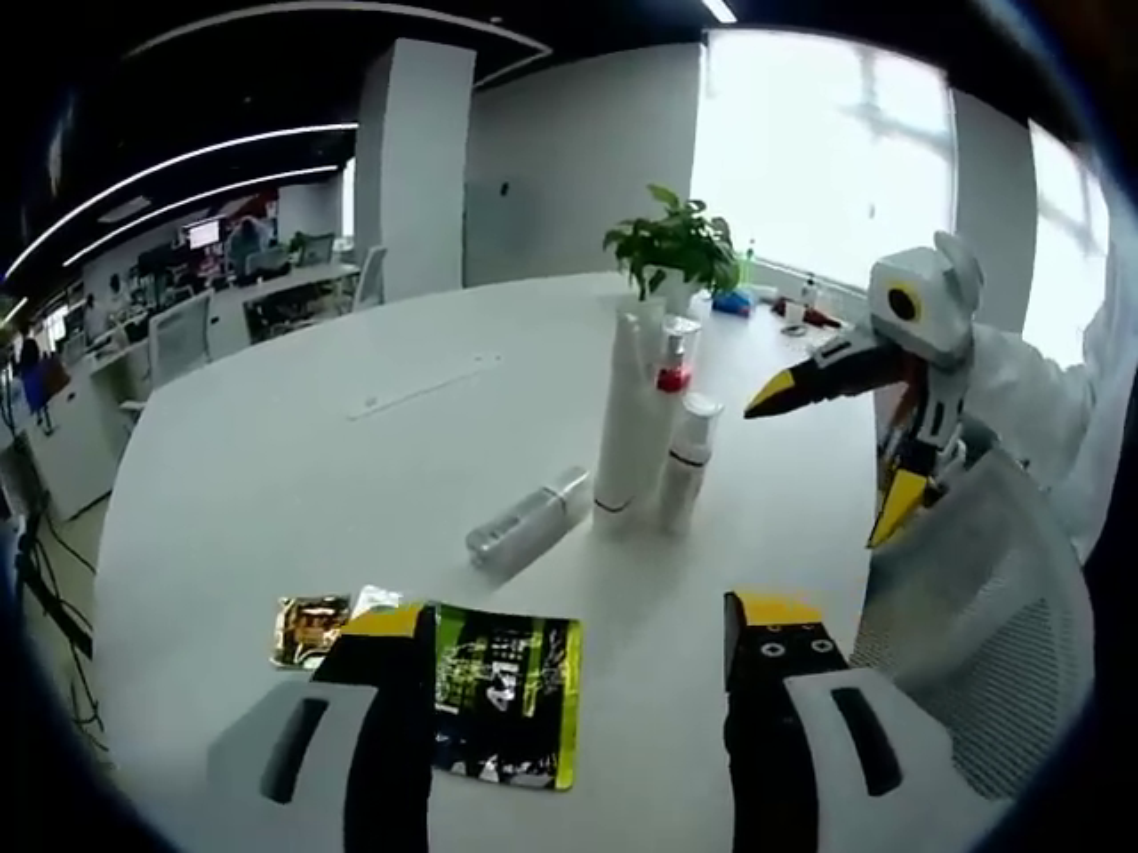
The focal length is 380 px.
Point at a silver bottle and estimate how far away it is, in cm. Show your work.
Pixel: (528, 519)
Edge pixels: (519, 499), (550, 547)
Size in pixels = √((550 - 519)² + (547 - 499)²) = 57 px
Actual size ≈ 4.6 cm
Depth = focal length × actual size / size in pixels = 380 × 4.6 / 57 = 30.7 cm
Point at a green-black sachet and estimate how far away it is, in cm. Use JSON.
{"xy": [507, 693], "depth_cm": 18.2}
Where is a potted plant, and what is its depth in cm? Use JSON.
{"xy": [676, 249], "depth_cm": 87.1}
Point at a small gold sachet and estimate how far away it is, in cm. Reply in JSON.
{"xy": [312, 628], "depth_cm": 19.2}
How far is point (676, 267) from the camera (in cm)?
91.7
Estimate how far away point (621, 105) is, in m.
2.091
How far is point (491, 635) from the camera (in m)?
0.216
